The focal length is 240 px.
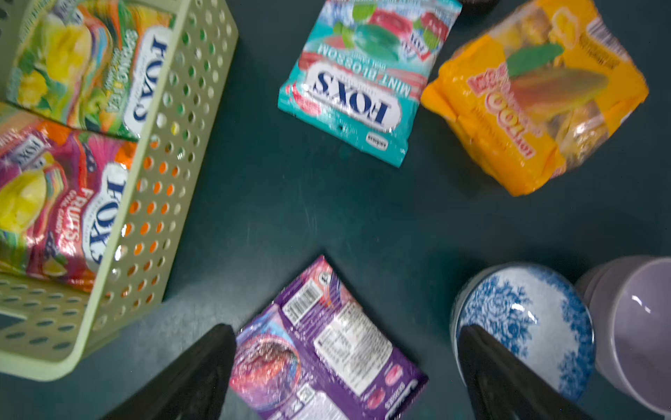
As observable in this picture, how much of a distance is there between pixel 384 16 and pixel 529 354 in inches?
12.96

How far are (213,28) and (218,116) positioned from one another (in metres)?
0.07

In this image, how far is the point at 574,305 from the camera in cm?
20.1

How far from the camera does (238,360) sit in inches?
8.34

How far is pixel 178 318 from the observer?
226 mm

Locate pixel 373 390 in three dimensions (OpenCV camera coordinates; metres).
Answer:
(0.027, 0.157, 0.212)

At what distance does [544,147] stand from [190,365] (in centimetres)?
27.8

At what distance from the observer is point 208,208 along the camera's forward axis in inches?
9.26

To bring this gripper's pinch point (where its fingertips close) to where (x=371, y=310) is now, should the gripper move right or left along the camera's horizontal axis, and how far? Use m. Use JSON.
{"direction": "right", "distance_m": 0.028}

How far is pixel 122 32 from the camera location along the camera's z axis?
22.1 cm

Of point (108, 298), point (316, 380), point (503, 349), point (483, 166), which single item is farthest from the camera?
point (483, 166)

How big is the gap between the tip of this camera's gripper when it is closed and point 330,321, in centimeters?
12.9

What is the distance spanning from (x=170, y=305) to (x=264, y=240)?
104 mm

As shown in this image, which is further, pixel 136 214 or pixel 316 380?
pixel 316 380

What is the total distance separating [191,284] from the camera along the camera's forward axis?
0.23 m

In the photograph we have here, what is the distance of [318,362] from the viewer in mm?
209

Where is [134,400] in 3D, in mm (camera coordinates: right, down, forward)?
(-52, 45, 58)

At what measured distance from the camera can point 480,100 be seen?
0.678ft

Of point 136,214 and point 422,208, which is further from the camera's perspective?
point 422,208

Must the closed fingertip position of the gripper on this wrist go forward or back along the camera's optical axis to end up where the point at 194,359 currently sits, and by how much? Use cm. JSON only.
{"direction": "back", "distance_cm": 2.3}

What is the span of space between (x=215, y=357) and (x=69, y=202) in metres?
0.23

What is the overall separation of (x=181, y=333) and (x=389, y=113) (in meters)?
0.28

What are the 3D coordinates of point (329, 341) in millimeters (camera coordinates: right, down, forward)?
(-13, 114, 211)

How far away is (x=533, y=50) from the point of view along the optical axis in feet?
0.71

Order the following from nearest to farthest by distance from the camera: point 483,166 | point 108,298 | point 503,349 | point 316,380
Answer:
point 503,349
point 108,298
point 316,380
point 483,166

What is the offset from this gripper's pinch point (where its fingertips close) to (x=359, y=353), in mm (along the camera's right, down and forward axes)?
(13, 75, 117)

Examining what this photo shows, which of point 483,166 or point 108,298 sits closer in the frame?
point 108,298
